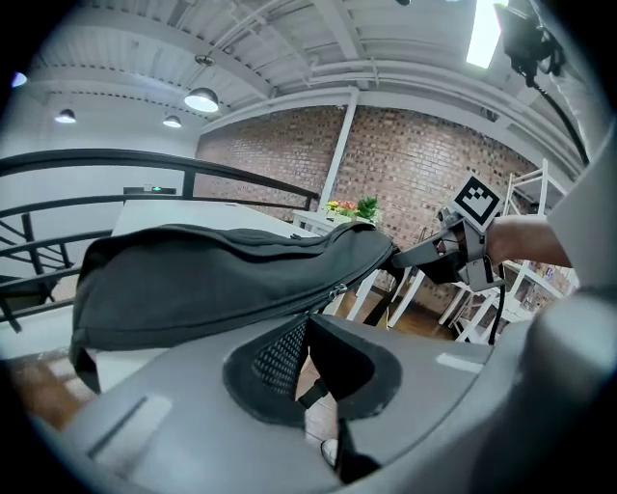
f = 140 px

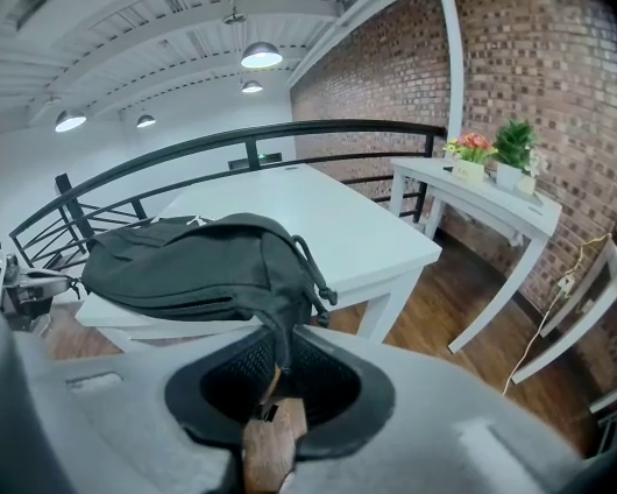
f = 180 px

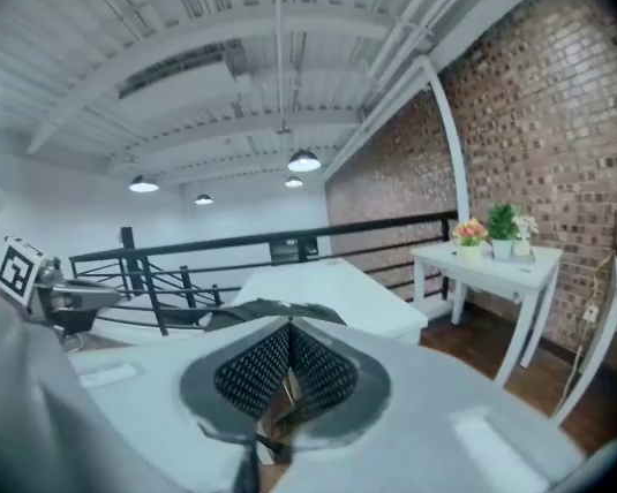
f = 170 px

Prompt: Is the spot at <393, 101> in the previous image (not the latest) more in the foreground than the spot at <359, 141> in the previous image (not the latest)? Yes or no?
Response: yes

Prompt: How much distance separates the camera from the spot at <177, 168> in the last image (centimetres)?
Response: 385

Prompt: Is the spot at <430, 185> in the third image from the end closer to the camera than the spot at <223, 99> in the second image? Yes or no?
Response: yes

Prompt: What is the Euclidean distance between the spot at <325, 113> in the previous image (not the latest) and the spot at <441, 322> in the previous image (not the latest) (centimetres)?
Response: 378

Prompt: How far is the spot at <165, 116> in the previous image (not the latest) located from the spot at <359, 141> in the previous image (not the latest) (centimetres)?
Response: 564

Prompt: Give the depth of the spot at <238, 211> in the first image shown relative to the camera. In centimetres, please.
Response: 63

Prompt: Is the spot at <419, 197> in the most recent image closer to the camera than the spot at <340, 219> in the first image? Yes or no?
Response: no

